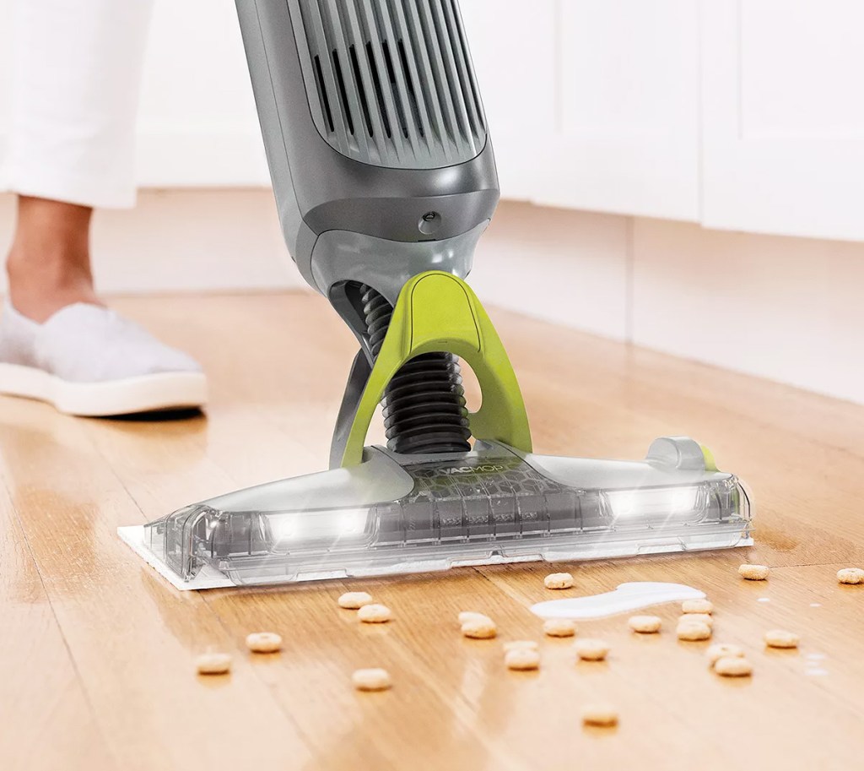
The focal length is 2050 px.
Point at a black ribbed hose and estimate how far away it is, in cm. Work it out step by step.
Location: (419, 393)
Opposite edges: (364, 285), (446, 450)
Apparent span = sqrt((446 - 364)^2 + (450 - 285)^2) = 184 px
Actual span ≈ 8.2 cm
Depth = focal length * actual span / apparent span = 2050 * 8.2 / 184 = 91.4 cm
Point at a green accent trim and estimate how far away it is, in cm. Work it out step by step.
Location: (451, 333)
Opposite edges: (396, 303), (531, 450)
Apparent span = sqrt((531 - 396)^2 + (450 - 303)^2) = 200 px
Actual span ≈ 8.5 cm
Depth = focal length * actual span / apparent span = 2050 * 8.5 / 200 = 87.1 cm
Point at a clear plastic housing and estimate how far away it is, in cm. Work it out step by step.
Location: (452, 518)
Opposite edges: (145, 535), (746, 496)
Apparent span = sqrt((746 - 145)^2 + (535 - 496)^2) = 602 px
Actual span ≈ 25.4 cm
Depth = focal length * actual span / apparent span = 2050 * 25.4 / 602 = 86.5 cm
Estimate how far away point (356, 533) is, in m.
0.85
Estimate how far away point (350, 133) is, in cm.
89.0
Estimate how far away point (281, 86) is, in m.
0.90
